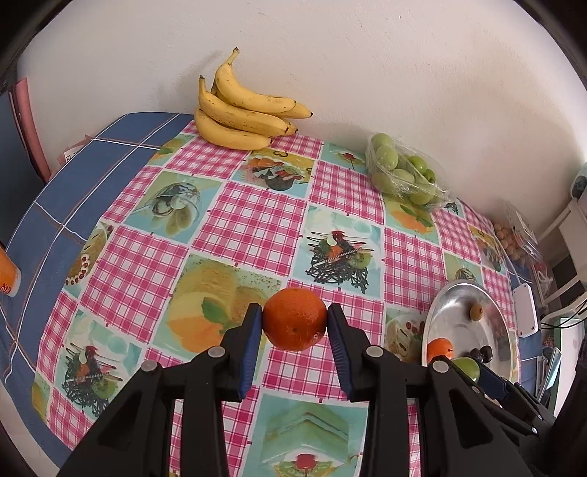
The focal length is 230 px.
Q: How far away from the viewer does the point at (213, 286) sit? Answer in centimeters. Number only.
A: 23.7
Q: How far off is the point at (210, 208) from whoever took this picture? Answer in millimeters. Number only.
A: 291
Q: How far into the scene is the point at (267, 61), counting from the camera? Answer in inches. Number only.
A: 12.6
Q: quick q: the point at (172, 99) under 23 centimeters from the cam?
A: No
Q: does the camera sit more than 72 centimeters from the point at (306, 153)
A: No
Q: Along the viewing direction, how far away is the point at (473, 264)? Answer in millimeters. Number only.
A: 333
